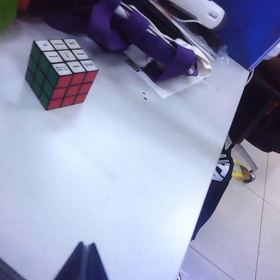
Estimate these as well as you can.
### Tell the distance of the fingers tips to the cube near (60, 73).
approximately 21.8 cm

